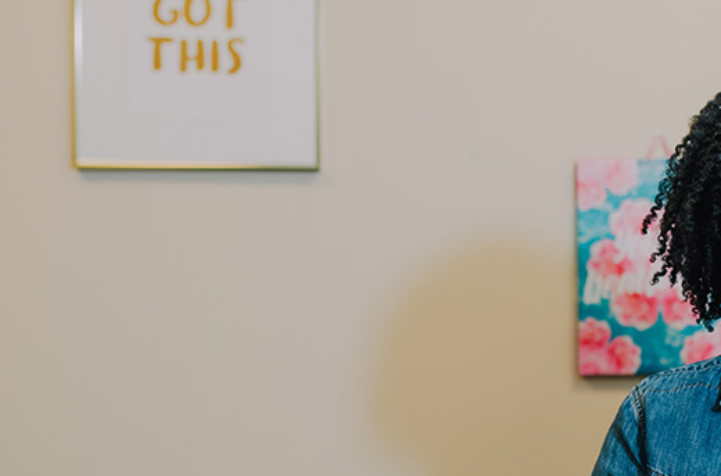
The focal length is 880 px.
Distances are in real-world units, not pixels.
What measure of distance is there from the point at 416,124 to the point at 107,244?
0.55 metres

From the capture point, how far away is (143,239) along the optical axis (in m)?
1.48

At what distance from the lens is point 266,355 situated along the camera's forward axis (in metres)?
1.47

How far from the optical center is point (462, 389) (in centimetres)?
145

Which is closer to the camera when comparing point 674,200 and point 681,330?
point 674,200

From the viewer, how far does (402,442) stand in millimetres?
1457

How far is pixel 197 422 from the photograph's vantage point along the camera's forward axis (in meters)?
1.48

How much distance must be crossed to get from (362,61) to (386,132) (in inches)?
4.8

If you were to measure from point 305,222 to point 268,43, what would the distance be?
298 millimetres

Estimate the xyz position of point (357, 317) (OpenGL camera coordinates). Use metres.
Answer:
(0.00, -0.13, -1.46)

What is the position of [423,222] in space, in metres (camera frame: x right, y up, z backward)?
(0.11, 0.02, -1.45)

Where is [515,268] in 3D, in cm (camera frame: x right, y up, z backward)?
(26, -5, -144)

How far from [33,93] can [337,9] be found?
52 cm

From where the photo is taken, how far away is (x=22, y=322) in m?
1.50

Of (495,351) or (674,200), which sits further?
(495,351)

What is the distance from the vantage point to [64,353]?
1.50m

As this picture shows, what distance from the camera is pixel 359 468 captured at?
146cm

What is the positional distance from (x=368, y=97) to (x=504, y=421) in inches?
22.7

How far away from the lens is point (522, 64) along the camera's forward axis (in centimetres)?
143

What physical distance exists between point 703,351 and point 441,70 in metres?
0.63

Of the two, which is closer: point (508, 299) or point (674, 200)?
point (674, 200)
